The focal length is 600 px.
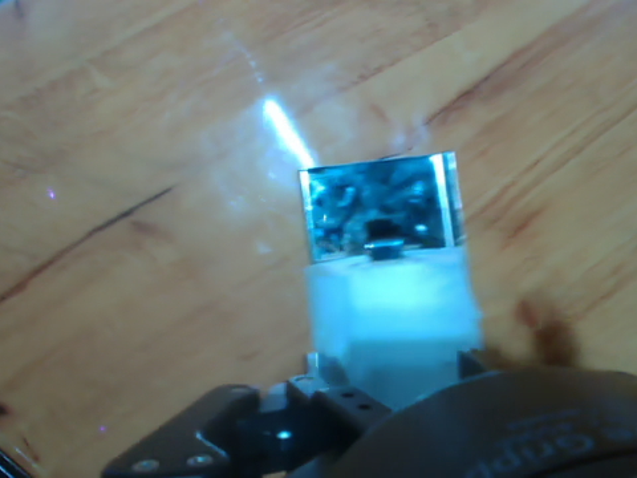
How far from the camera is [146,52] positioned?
409 millimetres

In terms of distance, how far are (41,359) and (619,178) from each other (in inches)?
16.15

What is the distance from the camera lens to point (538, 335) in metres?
0.412

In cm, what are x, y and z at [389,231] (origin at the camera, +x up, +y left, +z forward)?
(0.4, -4.0, 33.6)

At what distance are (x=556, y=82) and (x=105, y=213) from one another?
318 mm

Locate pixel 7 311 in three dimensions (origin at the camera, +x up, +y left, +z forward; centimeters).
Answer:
(-5.0, 21.5, 40.8)

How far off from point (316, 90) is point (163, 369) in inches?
8.58

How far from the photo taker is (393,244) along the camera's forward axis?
12.88 inches

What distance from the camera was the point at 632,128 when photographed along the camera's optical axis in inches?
16.18

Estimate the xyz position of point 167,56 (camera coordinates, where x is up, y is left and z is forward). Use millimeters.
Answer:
(125, 103, 410)

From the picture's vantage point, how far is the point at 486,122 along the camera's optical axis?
0.410 m

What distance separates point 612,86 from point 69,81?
0.367 m

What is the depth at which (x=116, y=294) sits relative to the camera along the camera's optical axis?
1.342ft

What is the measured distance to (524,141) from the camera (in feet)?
1.346

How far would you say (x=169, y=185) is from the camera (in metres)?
0.410

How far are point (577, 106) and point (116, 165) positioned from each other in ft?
1.033

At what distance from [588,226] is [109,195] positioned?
0.326 metres

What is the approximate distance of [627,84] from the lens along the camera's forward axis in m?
0.410
